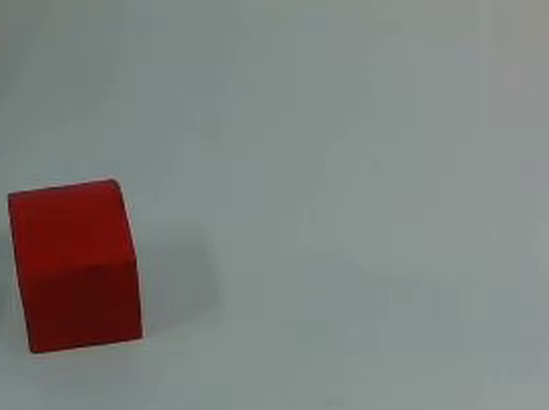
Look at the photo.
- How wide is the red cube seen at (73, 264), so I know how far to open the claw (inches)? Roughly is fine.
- approximately 2 inches
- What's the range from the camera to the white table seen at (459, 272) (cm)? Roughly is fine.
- approximately 53 centimeters
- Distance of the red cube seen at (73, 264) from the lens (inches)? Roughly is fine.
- approximately 19 inches
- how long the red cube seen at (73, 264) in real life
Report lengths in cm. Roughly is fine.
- approximately 7 centimeters
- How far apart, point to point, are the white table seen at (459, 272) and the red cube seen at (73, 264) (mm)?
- approximately 174 millimeters
